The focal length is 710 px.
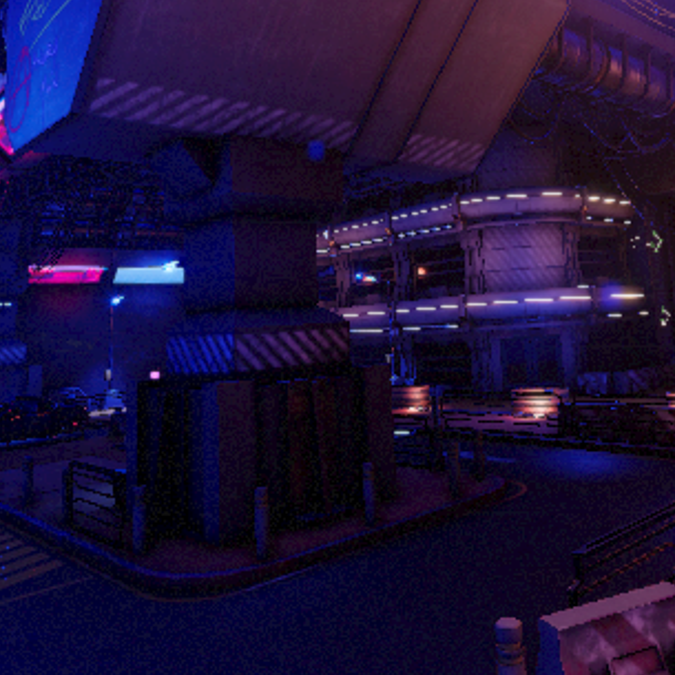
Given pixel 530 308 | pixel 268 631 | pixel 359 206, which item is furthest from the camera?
pixel 359 206

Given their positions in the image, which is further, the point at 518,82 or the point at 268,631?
the point at 518,82

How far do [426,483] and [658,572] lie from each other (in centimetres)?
671

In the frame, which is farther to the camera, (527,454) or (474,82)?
(527,454)

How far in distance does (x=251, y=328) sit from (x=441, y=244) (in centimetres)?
2189

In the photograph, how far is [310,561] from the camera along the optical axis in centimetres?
1235

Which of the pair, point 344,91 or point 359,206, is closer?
point 344,91

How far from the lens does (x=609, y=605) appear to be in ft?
21.7

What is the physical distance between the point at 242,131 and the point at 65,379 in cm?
3100

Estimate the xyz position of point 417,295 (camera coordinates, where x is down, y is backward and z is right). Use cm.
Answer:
(-230, -3599, 418)

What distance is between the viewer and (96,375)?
1682 inches

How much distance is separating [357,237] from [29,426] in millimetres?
17186

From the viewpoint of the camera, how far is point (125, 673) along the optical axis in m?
9.28

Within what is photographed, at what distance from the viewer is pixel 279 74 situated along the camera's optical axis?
13.4 metres

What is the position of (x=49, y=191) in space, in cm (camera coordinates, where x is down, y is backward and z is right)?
(-588, -2867, -1089)

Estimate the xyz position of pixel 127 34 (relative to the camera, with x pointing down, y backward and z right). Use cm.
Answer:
(-503, -1157, -342)

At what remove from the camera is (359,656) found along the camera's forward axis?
29.2ft

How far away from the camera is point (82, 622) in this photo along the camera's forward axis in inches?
435

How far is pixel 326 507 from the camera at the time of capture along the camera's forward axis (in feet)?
46.2

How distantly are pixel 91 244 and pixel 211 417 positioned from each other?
31.5 m

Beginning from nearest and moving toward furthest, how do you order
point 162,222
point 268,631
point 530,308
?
point 268,631, point 530,308, point 162,222

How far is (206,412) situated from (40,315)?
30650 millimetres

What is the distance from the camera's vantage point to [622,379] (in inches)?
1183
